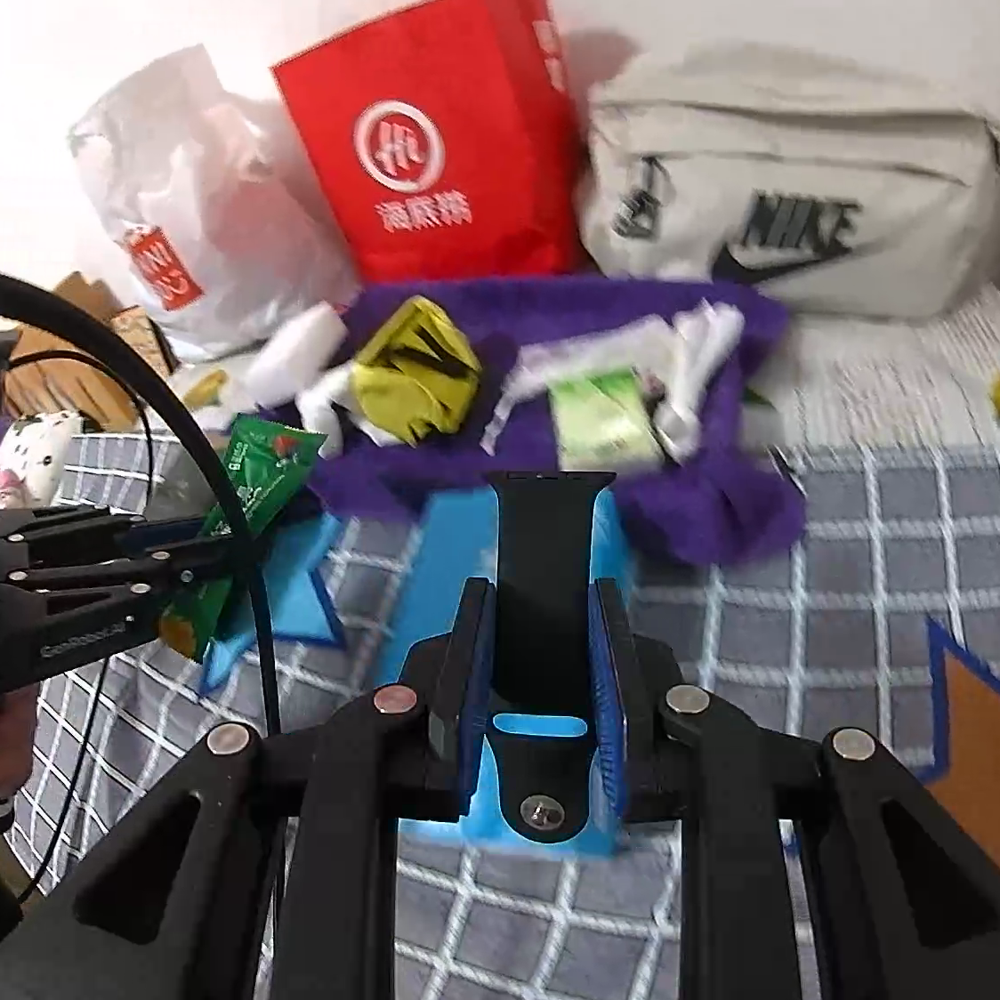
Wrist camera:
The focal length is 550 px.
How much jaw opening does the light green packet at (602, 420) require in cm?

5.5 centimetres

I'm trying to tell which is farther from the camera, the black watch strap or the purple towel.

The purple towel

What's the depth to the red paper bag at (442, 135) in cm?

38.2 centimetres

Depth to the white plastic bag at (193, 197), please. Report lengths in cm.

38.9 centimetres

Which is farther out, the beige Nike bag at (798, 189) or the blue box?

The beige Nike bag

